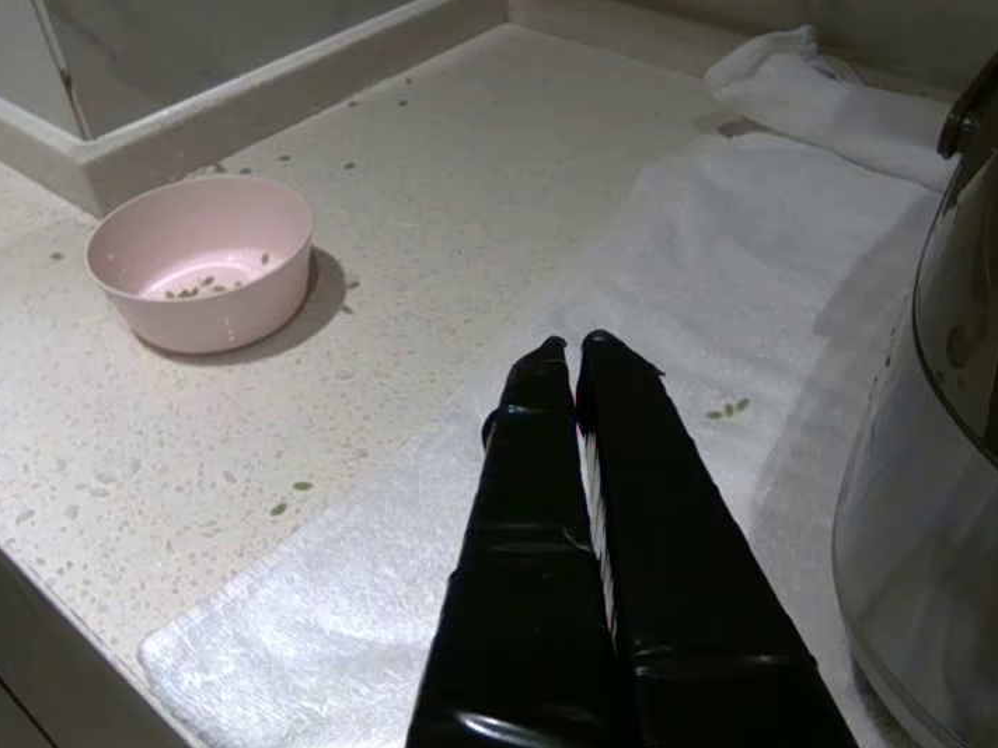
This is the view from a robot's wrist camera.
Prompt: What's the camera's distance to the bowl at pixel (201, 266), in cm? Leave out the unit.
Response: 53.1

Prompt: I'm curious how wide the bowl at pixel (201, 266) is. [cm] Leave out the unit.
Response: 12.0

